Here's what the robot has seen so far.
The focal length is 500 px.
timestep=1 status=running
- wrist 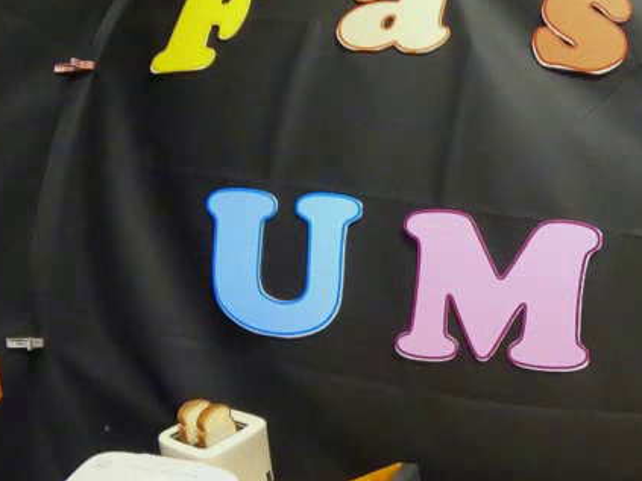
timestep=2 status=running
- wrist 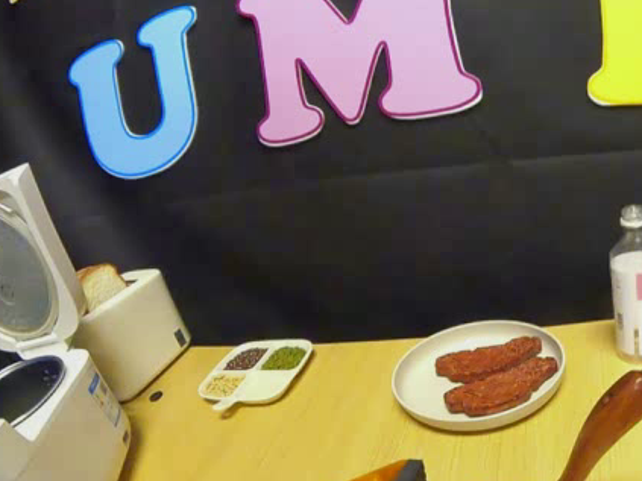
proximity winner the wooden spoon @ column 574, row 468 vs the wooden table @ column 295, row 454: The wooden spoon.
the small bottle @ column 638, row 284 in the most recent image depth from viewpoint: 38.8cm.
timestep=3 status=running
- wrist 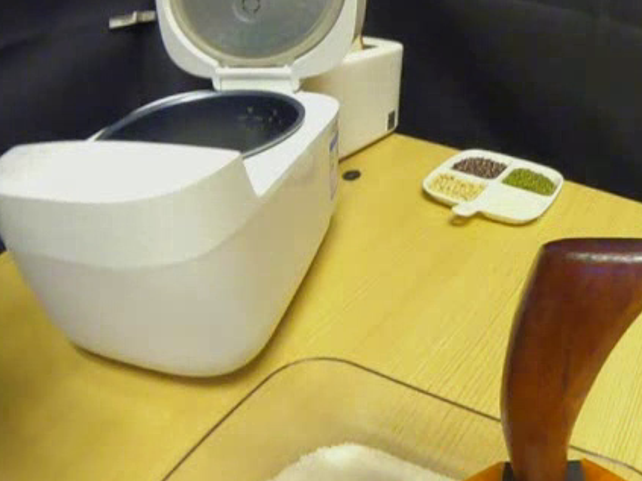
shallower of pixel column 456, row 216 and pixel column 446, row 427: Pixel column 446, row 427.
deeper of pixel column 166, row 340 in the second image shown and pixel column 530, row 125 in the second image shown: Pixel column 166, row 340 in the second image shown.
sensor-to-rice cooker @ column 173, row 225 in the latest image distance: 25.6cm.
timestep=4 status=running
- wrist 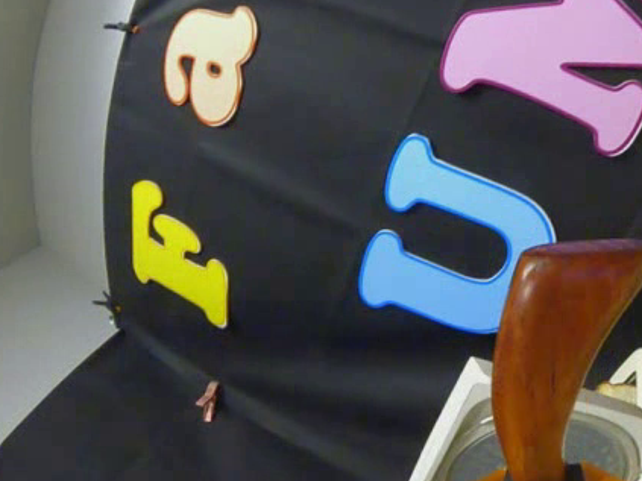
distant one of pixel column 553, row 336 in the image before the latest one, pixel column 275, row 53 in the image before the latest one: Pixel column 275, row 53 in the image before the latest one.
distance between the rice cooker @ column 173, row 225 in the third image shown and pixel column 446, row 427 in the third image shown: 21.8cm.
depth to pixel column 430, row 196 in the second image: 69.6cm.
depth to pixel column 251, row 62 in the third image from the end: 73.2cm.
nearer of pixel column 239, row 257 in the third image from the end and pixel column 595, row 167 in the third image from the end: Pixel column 595, row 167 in the third image from the end.
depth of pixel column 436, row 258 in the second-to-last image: 46.3cm.
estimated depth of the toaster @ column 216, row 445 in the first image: 73.1cm.
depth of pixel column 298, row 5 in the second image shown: 67.6cm.
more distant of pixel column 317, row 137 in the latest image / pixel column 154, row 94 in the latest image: Pixel column 154, row 94 in the latest image.
